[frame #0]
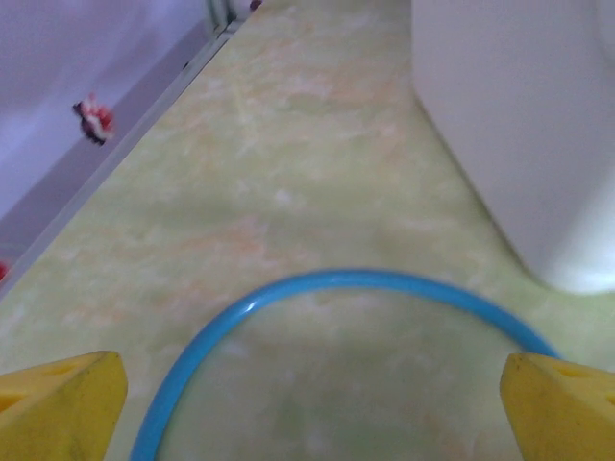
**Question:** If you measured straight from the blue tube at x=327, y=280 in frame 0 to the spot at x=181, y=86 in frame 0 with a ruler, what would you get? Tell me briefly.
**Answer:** That's roughly 10.3 inches.

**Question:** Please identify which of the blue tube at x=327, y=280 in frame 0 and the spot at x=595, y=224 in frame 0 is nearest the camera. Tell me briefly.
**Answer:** The spot at x=595, y=224 in frame 0, by the look of it.

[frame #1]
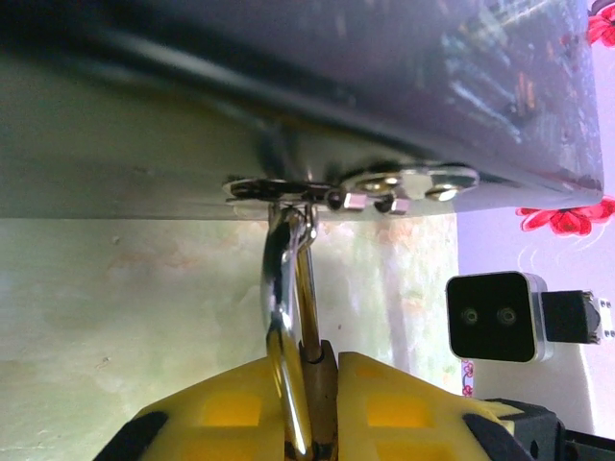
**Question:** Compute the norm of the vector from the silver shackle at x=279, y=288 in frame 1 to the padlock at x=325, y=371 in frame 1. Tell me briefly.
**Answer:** About 1.2 inches.

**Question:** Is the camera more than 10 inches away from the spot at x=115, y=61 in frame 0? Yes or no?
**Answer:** yes

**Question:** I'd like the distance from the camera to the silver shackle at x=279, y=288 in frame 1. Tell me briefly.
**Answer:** It's roughly 2.4 inches from the lens.

